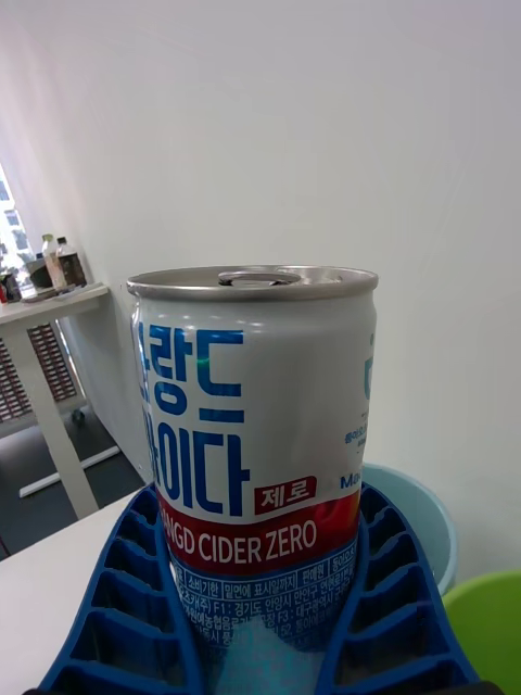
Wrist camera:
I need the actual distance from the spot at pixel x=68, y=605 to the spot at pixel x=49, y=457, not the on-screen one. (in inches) 104.3
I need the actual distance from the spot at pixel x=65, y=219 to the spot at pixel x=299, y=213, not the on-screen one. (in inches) 53.0
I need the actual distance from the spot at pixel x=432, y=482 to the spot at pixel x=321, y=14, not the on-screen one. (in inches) 18.3
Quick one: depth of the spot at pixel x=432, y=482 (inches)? 17.6
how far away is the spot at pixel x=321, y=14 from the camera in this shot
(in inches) 14.9
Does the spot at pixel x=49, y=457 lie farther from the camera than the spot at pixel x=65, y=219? Yes.
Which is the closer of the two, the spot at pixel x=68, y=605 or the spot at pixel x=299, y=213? spot at pixel x=299, y=213
